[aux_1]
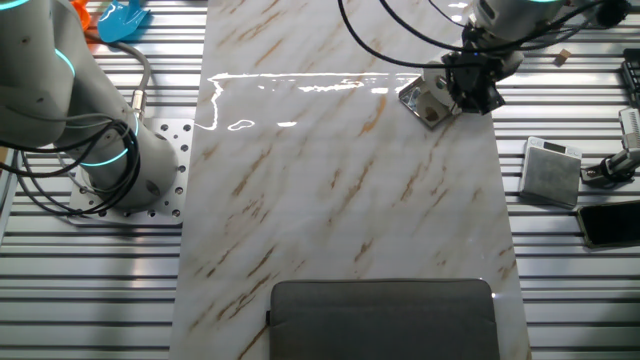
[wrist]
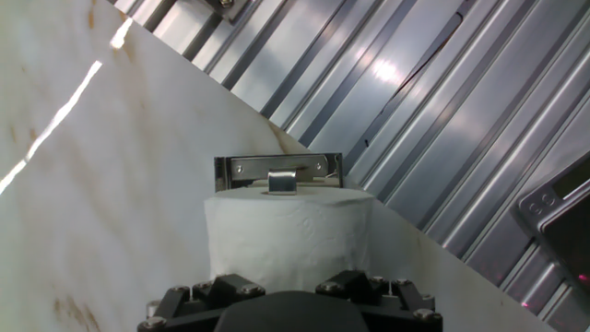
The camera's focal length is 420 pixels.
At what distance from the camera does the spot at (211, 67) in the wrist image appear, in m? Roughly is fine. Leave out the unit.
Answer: 0.34
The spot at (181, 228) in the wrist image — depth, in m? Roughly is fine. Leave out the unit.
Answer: 0.34
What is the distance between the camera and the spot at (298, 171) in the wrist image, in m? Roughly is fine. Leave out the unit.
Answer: 0.33
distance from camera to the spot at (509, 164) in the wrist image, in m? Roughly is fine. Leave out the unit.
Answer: 0.34
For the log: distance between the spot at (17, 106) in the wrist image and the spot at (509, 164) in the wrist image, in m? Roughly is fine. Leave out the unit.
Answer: 0.41
